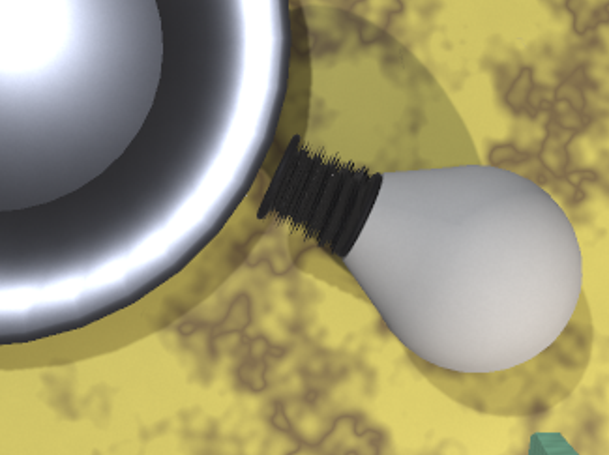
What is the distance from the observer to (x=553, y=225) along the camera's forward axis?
175mm

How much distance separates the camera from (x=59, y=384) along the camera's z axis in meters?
0.21

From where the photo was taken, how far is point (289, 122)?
221 mm

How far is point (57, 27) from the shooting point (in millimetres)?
214

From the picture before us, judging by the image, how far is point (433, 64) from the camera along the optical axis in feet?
0.74

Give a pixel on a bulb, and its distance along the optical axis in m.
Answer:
[441,253], 0.171 m
